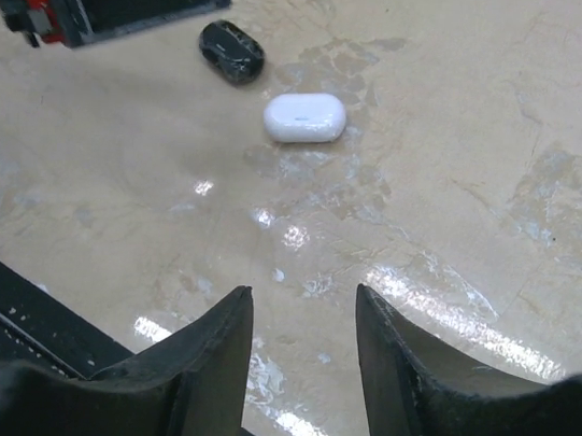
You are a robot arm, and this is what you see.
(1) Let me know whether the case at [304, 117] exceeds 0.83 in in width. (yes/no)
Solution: yes
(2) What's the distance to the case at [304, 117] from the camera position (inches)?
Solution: 13.1 in.
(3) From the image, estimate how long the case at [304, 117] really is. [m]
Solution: That's around 0.065 m.
